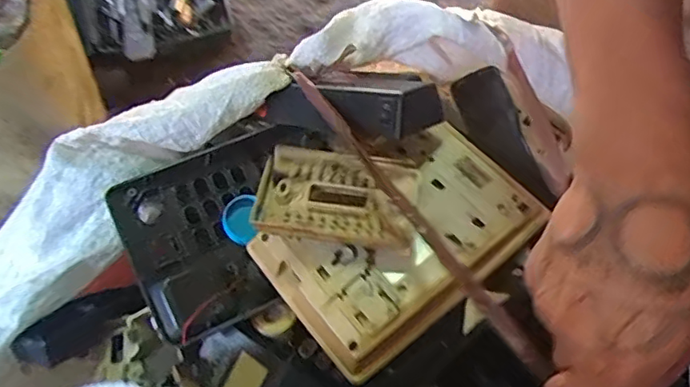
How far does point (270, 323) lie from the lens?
0.47m

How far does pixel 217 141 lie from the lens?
50.1 centimetres

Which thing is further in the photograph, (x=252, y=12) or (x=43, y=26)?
(x=252, y=12)

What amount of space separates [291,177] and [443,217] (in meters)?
0.12

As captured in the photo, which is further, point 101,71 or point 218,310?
point 101,71

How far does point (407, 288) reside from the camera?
0.43 meters

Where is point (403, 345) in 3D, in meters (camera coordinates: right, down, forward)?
(0.042, 0.111, 0.435)

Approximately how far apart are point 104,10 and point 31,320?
1260mm

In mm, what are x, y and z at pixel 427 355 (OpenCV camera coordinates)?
(59, 117, 431)

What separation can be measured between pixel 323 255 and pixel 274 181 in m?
0.07

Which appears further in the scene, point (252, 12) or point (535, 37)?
point (252, 12)

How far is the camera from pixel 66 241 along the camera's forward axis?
0.48 metres

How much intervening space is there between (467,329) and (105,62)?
105.5 centimetres

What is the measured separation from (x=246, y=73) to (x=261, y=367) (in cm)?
24.3

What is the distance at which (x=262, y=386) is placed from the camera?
18.23 inches

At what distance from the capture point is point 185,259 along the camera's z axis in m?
0.47

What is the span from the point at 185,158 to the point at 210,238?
7.2 centimetres

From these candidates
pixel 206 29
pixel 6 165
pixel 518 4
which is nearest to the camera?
pixel 518 4

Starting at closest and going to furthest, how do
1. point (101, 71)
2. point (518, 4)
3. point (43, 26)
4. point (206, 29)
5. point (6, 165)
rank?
1. point (518, 4)
2. point (43, 26)
3. point (6, 165)
4. point (101, 71)
5. point (206, 29)

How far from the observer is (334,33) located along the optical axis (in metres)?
0.51

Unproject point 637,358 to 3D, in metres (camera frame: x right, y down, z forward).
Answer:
(0.122, 0.069, 0.251)

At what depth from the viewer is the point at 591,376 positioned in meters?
0.26

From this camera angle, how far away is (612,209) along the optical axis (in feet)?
0.85
